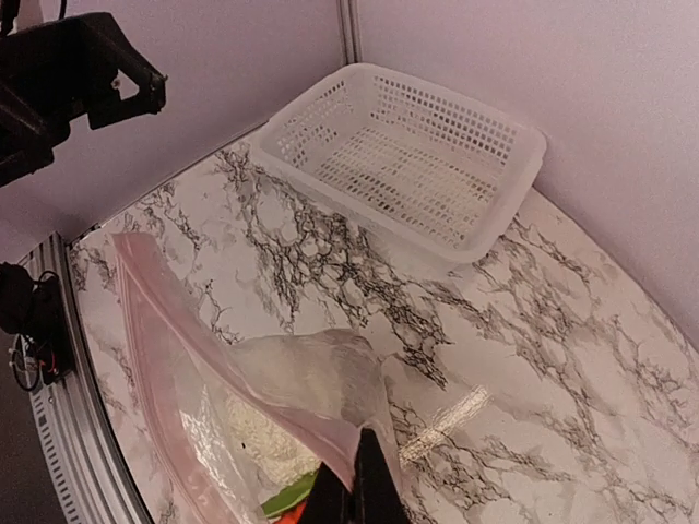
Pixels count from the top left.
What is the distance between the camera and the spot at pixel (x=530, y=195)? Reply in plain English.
The range from the camera to the spot at pixel (x=530, y=195) is 52.7cm.
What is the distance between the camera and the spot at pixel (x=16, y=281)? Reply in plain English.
The range from the camera to the spot at pixel (x=16, y=281) is 39.7cm.
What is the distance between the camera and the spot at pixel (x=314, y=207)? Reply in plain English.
The range from the camera to the spot at pixel (x=314, y=207) is 55.7cm.
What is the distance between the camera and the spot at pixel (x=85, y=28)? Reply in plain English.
The range from the camera to the spot at pixel (x=85, y=28) is 13.7cm.
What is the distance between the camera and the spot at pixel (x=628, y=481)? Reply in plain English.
The range from the camera to the spot at pixel (x=628, y=481) is 30.0cm.
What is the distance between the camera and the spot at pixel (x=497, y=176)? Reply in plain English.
The range from the camera to the spot at pixel (x=497, y=176) is 53.4cm.
